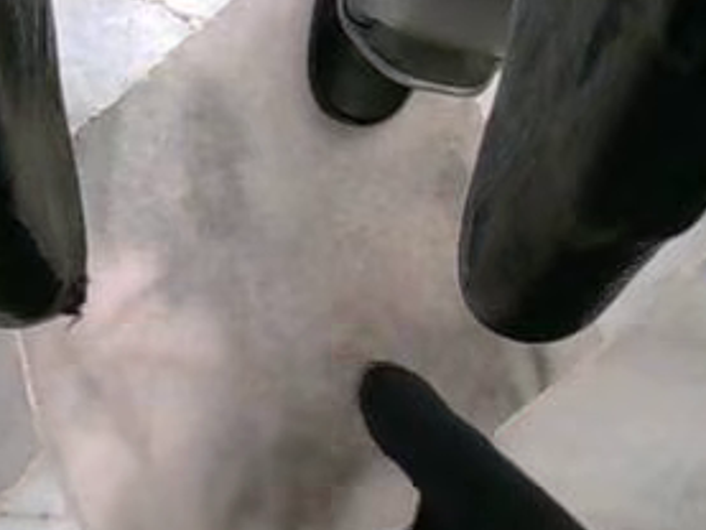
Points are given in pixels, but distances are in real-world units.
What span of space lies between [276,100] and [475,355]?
200mm

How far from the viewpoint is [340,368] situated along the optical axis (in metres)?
0.641

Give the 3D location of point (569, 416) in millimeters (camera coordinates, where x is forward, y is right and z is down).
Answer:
(656, 137, 98)

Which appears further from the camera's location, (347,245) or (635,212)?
(347,245)

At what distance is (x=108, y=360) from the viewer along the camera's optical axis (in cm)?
62.5

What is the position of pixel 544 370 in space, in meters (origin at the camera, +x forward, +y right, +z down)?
(0.654, 0.120, 0.068)

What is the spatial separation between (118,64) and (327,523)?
1.028 ft

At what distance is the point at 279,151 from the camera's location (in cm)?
63.1

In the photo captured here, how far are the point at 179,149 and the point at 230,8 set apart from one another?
0.088 meters

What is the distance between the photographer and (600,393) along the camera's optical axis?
2.160ft

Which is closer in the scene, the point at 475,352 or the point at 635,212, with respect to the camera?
the point at 635,212

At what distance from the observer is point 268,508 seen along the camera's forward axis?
2.099ft

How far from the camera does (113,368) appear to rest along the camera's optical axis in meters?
0.625

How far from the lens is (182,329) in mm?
629

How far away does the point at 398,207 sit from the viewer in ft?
2.103

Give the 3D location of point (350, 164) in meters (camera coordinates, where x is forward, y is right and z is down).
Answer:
(0.636, -0.003, -0.060)

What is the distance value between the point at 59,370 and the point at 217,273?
0.383 feet

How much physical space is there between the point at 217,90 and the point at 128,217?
0.094 metres

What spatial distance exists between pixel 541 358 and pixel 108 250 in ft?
0.916

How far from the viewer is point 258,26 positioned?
0.627m
